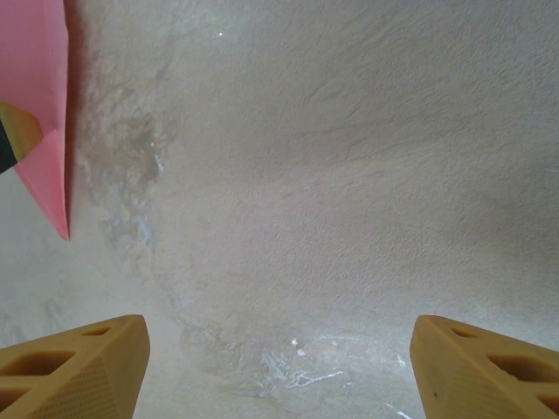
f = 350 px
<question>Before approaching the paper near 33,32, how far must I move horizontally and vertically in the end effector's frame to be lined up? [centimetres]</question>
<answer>The gripper should go 16.4 centimetres left and 7.4 centimetres up.</answer>
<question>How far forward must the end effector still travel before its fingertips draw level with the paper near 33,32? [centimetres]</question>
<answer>Close to 18.2 centimetres.</answer>
